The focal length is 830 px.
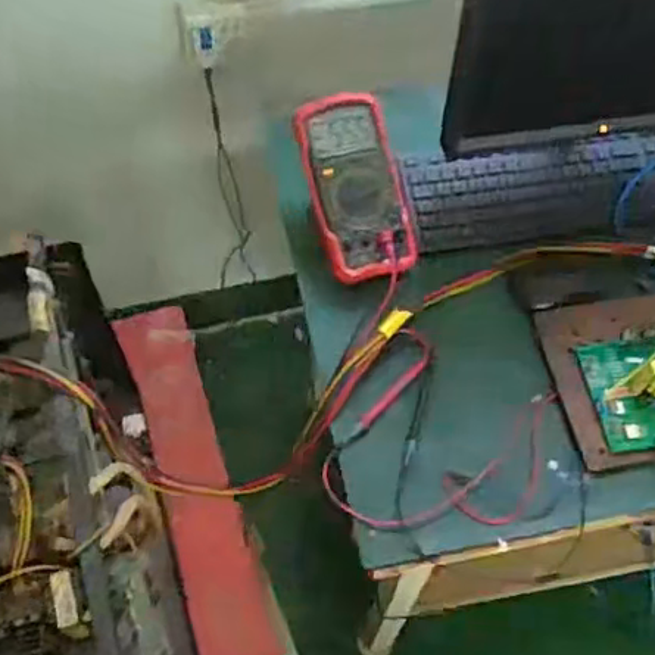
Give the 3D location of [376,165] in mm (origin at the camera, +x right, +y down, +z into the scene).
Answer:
(54, -175, 926)

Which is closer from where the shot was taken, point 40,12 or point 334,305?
point 334,305

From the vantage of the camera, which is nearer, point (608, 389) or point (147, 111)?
point (608, 389)

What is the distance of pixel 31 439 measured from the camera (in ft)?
2.397

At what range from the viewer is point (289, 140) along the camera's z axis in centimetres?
95.9

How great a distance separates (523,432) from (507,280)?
177mm

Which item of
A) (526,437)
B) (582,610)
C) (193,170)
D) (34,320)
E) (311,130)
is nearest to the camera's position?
(34,320)

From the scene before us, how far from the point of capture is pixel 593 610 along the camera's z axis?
1.430m

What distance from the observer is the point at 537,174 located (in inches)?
39.42

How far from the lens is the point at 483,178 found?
0.986 m

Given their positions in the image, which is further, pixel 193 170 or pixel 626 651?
pixel 193 170

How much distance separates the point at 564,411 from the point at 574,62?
394mm

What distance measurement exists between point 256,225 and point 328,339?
2.589ft

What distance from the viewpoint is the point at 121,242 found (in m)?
1.794

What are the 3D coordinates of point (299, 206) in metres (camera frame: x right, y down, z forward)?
(-0.030, -0.132, 0.939)

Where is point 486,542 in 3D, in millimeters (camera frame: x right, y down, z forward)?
(153, 207, 776)

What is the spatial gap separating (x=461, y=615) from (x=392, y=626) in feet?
0.686

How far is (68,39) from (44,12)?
5.9cm

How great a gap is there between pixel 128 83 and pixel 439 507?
1208 mm

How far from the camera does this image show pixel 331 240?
0.908 meters

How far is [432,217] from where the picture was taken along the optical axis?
0.970 m

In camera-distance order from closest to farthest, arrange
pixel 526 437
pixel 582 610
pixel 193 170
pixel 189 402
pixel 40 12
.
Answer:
1. pixel 526 437
2. pixel 189 402
3. pixel 582 610
4. pixel 40 12
5. pixel 193 170

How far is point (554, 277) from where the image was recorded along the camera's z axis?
36.19 inches
